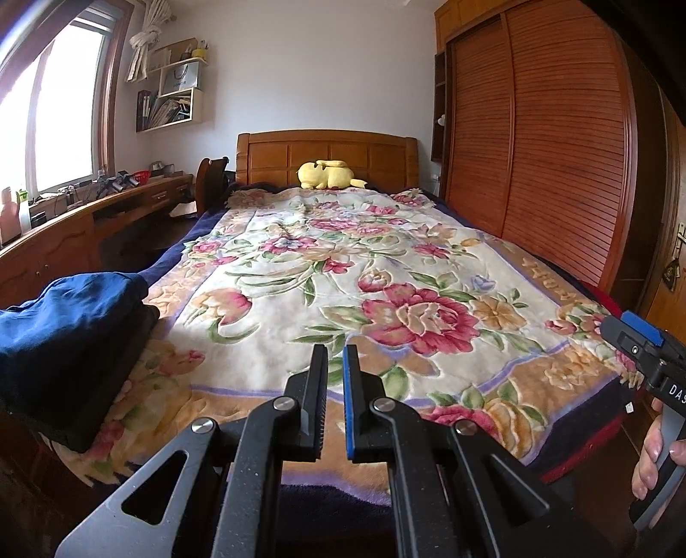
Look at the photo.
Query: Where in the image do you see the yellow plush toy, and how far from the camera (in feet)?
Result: 327,173, 5 ft
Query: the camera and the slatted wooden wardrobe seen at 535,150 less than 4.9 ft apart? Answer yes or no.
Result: Yes.
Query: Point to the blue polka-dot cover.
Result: I don't see a blue polka-dot cover.
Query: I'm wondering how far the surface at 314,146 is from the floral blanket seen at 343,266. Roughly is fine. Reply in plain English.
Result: About 5 ft.
